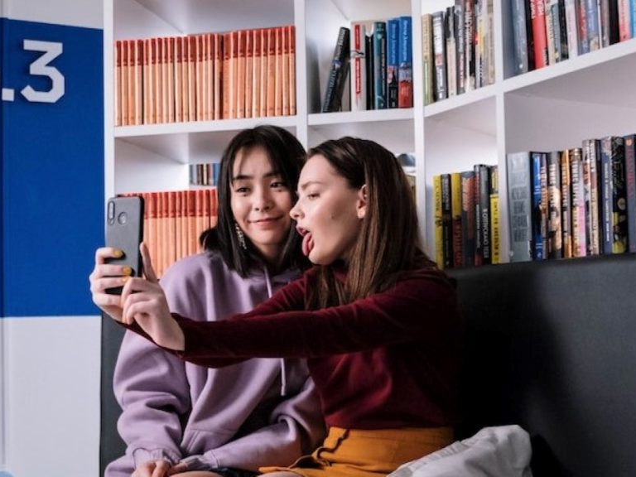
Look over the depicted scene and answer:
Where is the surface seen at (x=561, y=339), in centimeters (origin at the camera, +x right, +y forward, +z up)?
(40, 152, -17)

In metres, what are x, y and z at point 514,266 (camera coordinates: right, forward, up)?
(0.35, 1.67, -0.05)

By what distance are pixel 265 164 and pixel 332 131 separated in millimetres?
467

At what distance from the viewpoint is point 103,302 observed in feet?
4.45

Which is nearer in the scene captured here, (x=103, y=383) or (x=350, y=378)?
(x=350, y=378)

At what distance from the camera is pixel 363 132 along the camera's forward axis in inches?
94.1

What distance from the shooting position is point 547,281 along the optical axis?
5.15ft

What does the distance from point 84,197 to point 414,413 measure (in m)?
1.98

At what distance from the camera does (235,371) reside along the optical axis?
1.83m

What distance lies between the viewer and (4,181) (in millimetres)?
3095

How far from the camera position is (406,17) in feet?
7.41

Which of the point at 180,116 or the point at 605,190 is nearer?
the point at 605,190

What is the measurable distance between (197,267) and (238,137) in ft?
0.94

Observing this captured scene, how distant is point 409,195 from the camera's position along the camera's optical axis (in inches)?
65.9

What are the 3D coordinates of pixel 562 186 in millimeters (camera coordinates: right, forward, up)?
(473, 1792, 100)

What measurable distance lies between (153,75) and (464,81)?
840 mm

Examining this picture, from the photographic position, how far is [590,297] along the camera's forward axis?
1.48 meters

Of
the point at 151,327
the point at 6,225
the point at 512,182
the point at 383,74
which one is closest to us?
the point at 151,327

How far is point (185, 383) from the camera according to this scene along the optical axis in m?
1.88

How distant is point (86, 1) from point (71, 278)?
0.99m

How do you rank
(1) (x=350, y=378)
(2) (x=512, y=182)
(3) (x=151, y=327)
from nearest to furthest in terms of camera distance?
(3) (x=151, y=327)
(1) (x=350, y=378)
(2) (x=512, y=182)

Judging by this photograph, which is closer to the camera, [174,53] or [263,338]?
[263,338]

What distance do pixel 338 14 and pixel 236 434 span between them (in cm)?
120
